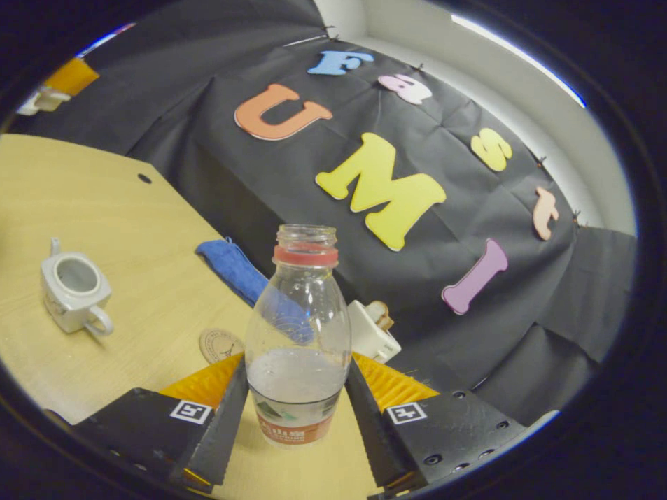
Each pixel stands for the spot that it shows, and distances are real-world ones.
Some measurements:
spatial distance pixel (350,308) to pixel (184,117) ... 1.120 meters.
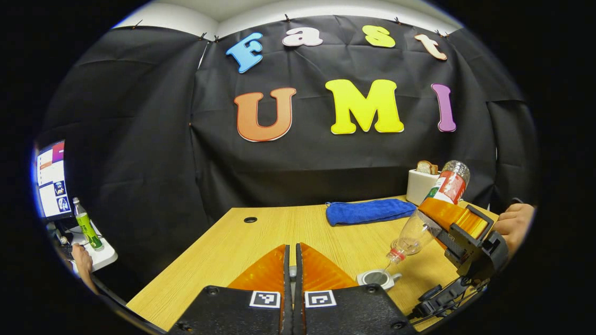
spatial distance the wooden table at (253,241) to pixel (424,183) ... 0.667 meters.
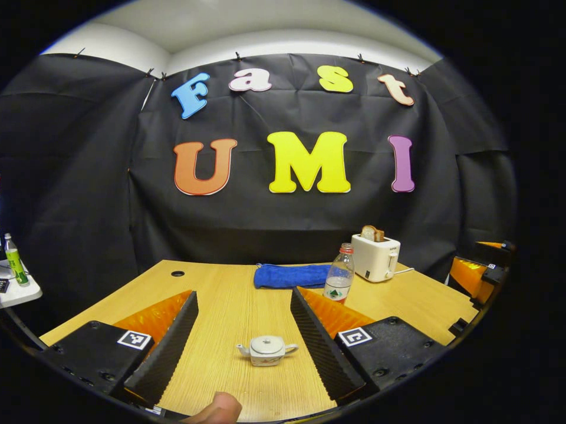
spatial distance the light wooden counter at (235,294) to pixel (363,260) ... 0.470 meters.
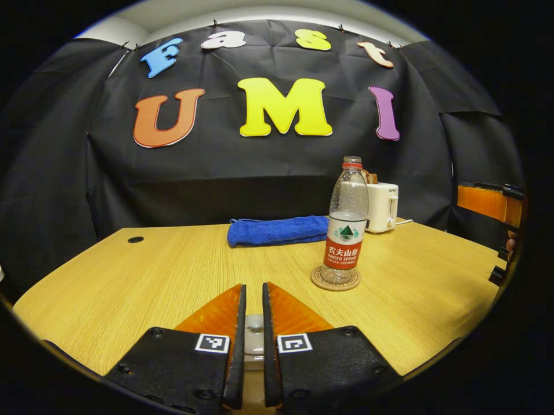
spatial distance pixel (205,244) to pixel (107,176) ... 0.590 meters.
